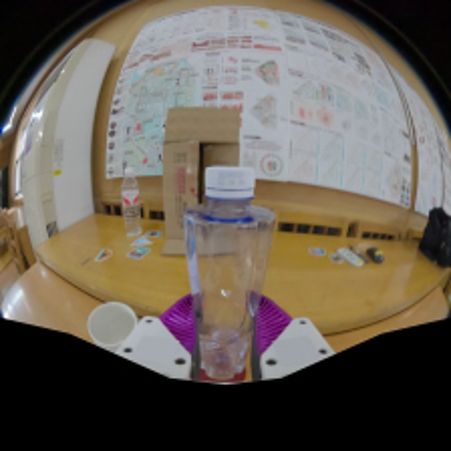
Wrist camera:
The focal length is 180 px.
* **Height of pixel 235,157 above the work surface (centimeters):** 25.7
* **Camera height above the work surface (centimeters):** 24.4
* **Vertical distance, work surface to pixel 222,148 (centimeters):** 28.1
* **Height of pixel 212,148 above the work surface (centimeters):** 28.1
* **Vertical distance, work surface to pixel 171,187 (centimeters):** 16.5
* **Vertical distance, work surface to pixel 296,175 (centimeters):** 21.9
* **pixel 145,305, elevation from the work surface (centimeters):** 0.0
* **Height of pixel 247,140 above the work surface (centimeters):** 33.2
